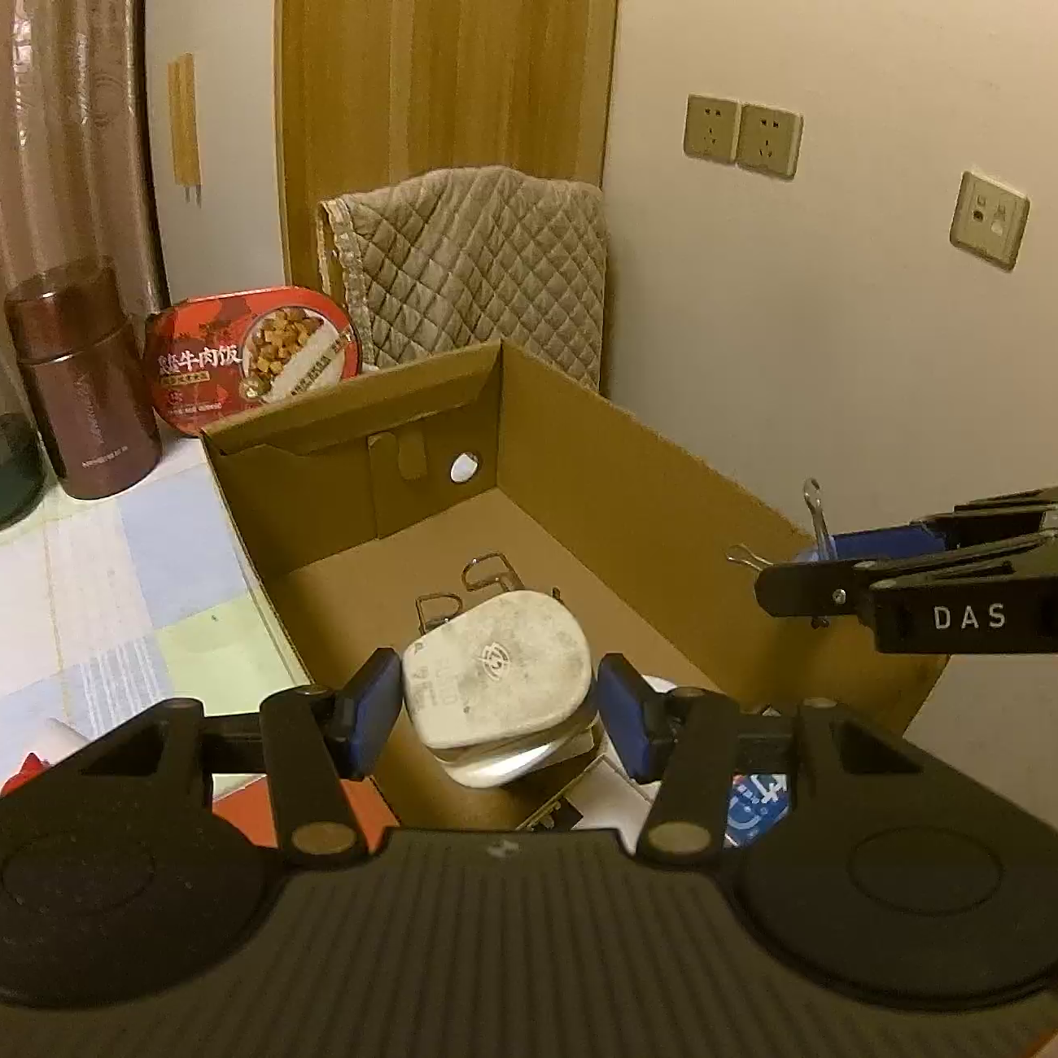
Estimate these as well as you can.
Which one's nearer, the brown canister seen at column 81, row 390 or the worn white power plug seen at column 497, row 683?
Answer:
the worn white power plug
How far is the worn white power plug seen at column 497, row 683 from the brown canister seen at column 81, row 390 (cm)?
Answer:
45.1 centimeters
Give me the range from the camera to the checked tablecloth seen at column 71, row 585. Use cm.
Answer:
37.5 centimeters
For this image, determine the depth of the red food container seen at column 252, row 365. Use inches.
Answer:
20.0 inches
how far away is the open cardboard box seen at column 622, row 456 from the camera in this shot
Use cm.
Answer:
34.9 centimeters
